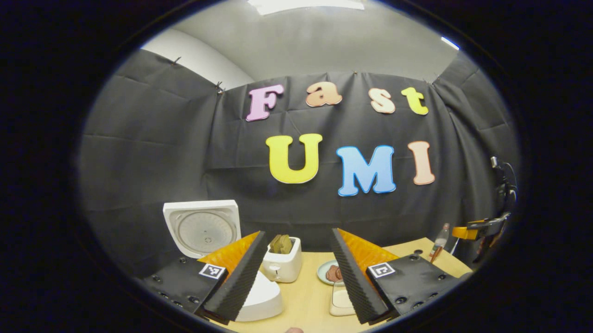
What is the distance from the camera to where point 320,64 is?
193.4 centimetres

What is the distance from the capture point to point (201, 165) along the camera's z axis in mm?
957

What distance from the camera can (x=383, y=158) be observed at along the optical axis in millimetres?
778

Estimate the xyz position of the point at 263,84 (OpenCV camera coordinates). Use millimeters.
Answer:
(-282, -805, 1056)

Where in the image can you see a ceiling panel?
(306, 4)

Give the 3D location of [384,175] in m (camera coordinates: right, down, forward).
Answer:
(0.519, 0.049, 0.768)

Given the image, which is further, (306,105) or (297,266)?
(306,105)

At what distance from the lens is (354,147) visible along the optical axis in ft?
2.722

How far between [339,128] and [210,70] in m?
2.104

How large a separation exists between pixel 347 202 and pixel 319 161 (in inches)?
12.76

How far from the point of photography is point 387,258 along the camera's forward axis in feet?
0.244

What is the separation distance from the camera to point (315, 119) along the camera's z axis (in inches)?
35.66

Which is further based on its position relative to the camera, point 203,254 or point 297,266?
point 297,266

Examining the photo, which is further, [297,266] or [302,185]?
[302,185]

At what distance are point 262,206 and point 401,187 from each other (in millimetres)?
882

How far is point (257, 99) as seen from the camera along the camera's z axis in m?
1.028

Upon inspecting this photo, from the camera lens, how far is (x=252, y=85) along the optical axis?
1.081 m

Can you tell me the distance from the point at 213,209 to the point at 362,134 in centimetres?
87.7
